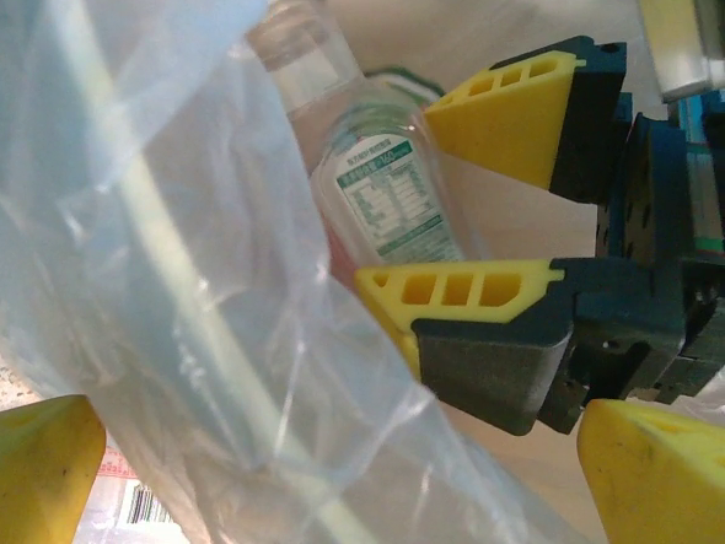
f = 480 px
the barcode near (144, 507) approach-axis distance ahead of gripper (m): 0.090
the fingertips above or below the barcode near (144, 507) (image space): above
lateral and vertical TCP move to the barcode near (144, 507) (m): 0.101 to the left, 0.161 down
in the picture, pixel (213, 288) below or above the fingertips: above
